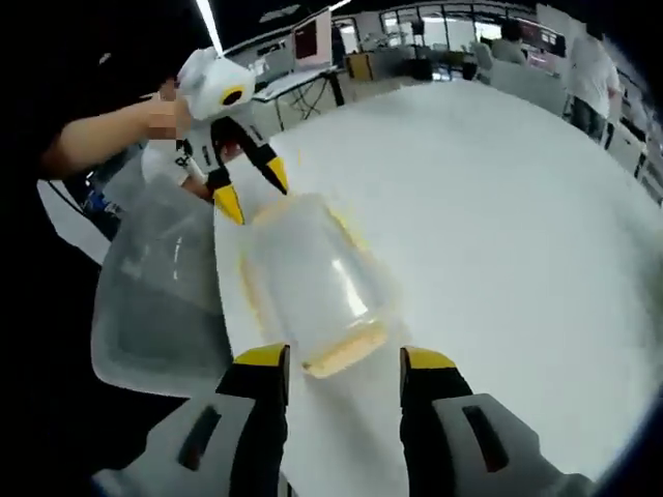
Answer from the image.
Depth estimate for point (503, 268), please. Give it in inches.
approx. 7.9 in

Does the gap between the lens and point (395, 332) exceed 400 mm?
no

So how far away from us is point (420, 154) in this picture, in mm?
approx. 360 mm

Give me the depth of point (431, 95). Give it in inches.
approx. 22.5 in

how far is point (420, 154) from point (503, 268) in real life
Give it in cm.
approx. 25.8 cm

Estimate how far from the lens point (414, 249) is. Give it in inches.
approx. 9.9 in

